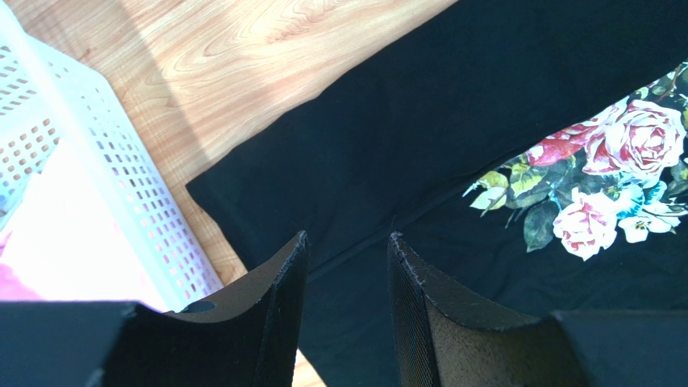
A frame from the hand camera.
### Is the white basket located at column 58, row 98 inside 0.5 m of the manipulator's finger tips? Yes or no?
Yes

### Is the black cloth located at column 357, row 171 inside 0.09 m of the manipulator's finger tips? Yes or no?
No

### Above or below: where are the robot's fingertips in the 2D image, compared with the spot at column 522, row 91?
Below

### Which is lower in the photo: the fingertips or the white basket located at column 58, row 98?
The fingertips

